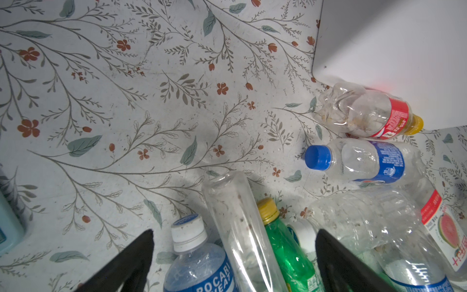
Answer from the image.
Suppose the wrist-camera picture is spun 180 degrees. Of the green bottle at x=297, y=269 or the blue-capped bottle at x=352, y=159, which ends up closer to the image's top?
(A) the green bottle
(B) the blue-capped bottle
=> A
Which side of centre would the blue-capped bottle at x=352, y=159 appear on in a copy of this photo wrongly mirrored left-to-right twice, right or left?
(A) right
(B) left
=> A
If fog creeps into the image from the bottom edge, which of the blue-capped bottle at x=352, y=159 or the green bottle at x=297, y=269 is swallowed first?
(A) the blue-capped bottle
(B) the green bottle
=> B
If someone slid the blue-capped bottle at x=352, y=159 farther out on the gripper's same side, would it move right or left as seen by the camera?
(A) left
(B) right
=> B
